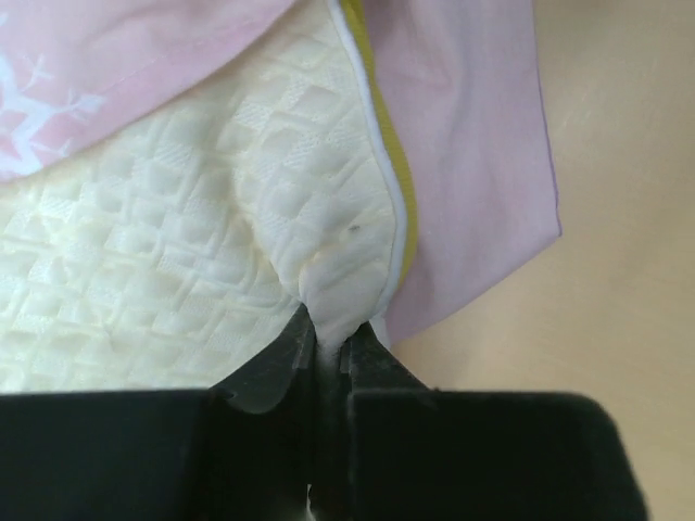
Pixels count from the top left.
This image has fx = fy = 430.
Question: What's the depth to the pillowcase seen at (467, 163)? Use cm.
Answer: 15.9cm

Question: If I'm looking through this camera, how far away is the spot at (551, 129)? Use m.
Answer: 0.172m

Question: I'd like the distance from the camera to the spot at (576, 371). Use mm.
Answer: 197mm

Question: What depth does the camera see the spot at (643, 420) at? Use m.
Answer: 0.199m

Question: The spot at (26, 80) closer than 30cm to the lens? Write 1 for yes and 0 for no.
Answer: 1

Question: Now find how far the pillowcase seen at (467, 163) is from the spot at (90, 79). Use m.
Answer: 0.135m

